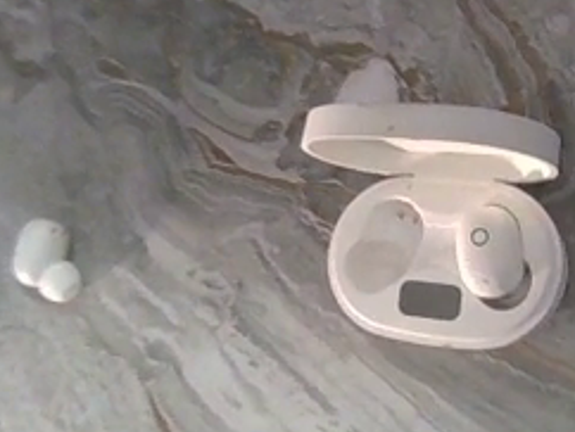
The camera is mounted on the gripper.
Q: If only the left half of the picture were kept, would the small white pebble-like earbud at (x=43, y=257) be cropped out?
A: No
Q: To put the open white oval charging case at (x=433, y=326) dead centre, is aiming the camera a bit more to the left the correct fix?
A: No
Q: After mirroring the image top-to-bottom, is the open white oval charging case at (x=433, y=326) on the right or left side?
A: Right
